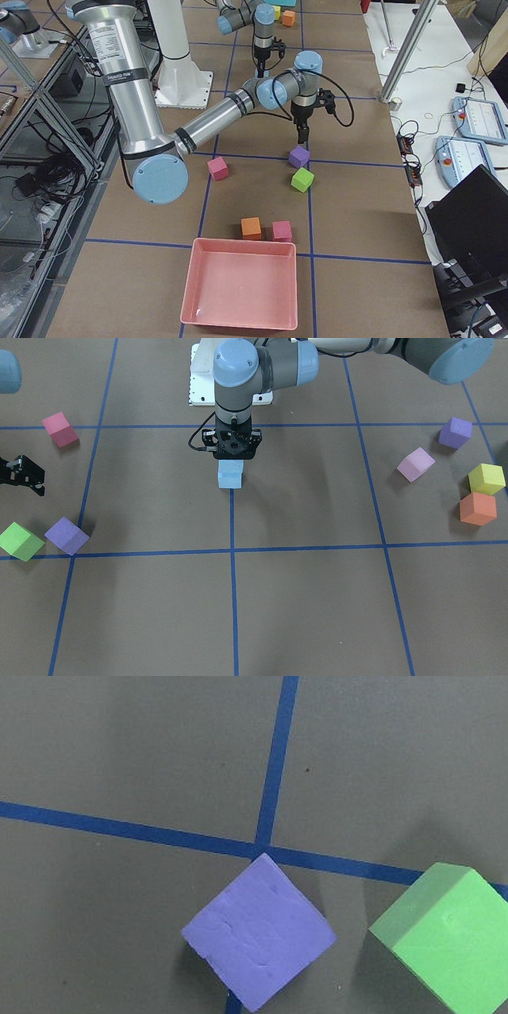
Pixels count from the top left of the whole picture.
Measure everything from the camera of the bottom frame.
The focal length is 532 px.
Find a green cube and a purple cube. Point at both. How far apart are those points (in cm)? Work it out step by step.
Green cube: at (460, 943), depth: about 27.4 cm
Purple cube: at (257, 931), depth: about 28.1 cm
Offset across the image: about 10.5 cm
Depth offset = 28.1 - 27.4 = 0.7 cm
Distance = sqrt(offset across the image^2 + depth offset^2) = sqrt(10.5^2 + 0.7^2) = 10.5 cm
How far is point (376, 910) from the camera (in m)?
0.34
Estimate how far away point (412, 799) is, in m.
0.34
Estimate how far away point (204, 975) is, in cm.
33.8
